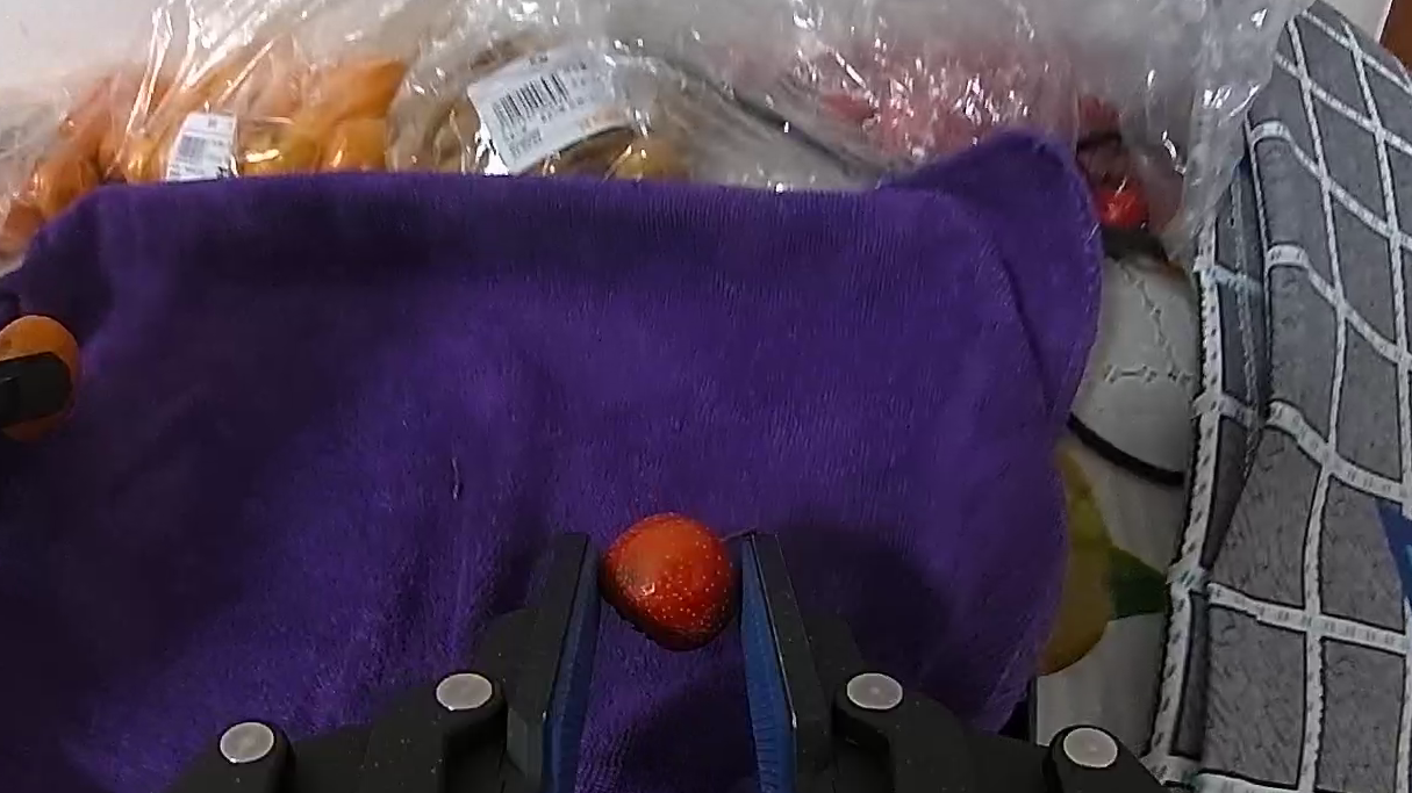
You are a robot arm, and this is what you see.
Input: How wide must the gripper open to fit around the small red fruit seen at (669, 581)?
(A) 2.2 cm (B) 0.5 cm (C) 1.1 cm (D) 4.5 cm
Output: A
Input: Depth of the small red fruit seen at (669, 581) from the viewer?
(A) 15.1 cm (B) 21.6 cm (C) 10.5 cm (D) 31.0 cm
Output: C
